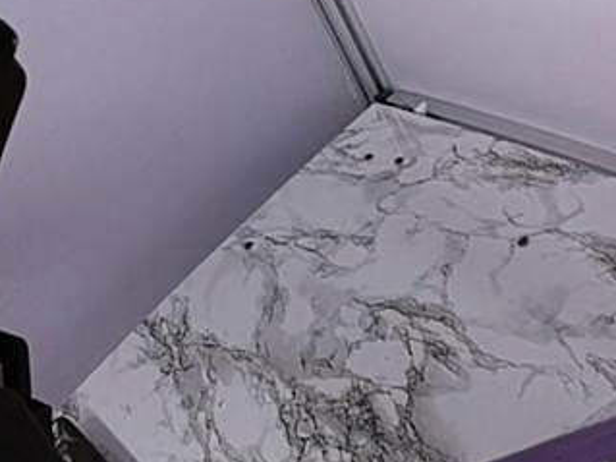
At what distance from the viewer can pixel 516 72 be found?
597mm

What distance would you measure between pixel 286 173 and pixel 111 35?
0.879 feet

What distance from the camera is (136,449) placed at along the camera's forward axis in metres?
0.55

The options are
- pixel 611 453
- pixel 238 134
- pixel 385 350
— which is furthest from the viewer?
pixel 238 134

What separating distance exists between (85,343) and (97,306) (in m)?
0.04

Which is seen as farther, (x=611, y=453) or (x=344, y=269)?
(x=344, y=269)

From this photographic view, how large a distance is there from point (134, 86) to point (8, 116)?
56.3 cm

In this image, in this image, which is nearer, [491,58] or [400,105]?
[491,58]

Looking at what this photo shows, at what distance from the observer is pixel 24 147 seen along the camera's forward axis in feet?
1.97

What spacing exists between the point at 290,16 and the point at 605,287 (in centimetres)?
45.8

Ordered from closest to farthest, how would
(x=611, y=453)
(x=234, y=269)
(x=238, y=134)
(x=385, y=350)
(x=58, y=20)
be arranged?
(x=611, y=453) < (x=385, y=350) < (x=58, y=20) < (x=234, y=269) < (x=238, y=134)

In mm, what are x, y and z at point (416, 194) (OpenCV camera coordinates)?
(101, -35, 616)

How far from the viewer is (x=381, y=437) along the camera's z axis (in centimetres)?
45.0

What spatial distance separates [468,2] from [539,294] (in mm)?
283

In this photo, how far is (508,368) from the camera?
442mm

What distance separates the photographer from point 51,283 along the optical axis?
2.144 feet

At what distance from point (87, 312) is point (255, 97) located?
29.5cm

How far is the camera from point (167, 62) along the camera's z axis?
659 mm

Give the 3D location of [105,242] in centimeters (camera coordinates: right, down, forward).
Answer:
(-21.2, 1.0, 67.8)

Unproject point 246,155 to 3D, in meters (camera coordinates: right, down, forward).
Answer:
(-0.070, -0.085, 0.746)

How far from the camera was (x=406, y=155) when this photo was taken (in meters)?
0.67

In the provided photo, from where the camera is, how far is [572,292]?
0.46 metres

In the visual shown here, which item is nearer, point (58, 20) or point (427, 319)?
point (427, 319)
